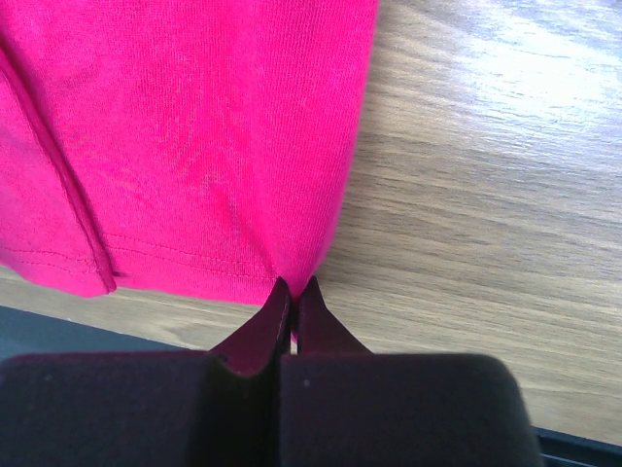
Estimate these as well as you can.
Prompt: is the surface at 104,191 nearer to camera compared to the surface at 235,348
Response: nope

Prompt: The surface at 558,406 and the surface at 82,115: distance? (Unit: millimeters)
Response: 232 mm

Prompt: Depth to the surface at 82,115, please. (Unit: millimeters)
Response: 119 mm

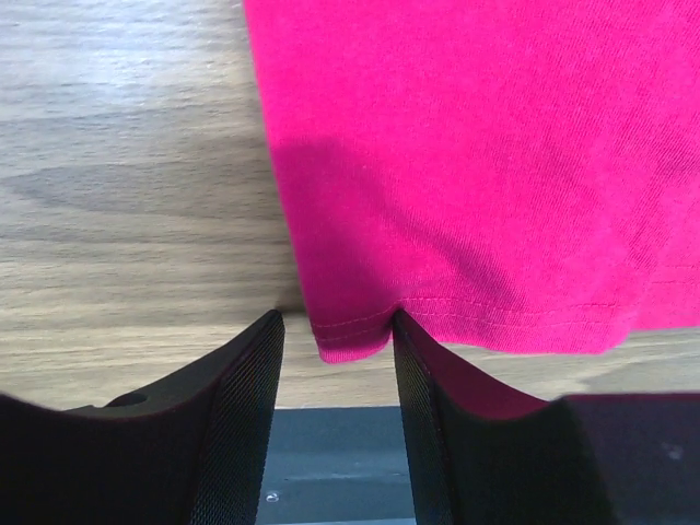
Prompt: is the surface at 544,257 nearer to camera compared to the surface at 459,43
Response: nope

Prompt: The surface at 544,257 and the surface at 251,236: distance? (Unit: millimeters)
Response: 91 mm

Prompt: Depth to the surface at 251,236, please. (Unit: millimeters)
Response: 129 mm

